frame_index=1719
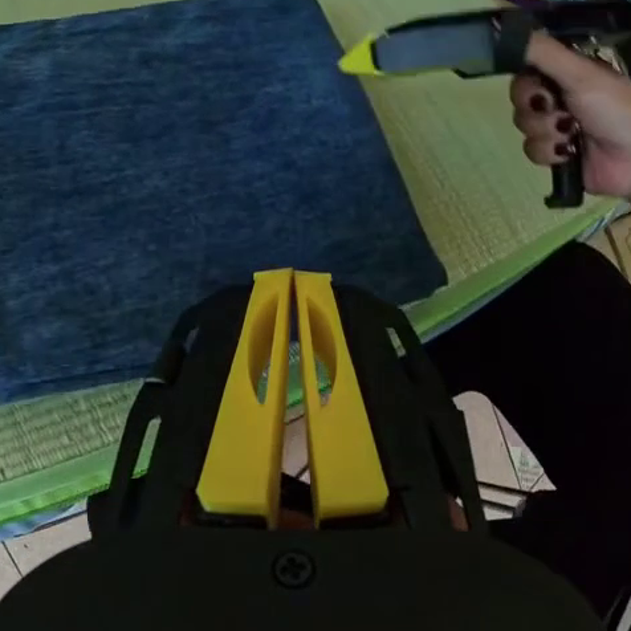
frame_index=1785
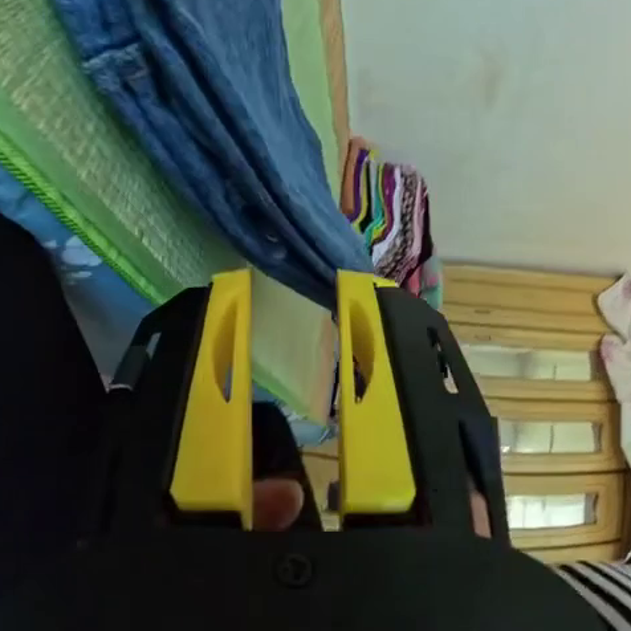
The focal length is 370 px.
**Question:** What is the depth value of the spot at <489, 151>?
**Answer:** 70.2 in

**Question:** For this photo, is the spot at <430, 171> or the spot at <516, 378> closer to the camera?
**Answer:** The spot at <430, 171>

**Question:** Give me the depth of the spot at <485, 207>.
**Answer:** 87.6 in

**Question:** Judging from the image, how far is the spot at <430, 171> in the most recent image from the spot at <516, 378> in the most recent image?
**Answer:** 65.4 in

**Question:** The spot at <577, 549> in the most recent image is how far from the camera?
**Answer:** 79.7 in

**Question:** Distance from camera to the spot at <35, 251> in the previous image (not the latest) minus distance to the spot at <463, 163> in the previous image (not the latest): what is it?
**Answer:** -10.4 in

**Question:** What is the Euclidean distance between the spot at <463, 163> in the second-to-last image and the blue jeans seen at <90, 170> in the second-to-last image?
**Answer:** 19.2 in

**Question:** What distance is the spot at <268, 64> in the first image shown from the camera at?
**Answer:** 14.0 in

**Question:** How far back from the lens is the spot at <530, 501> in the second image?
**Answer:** 90.0 in

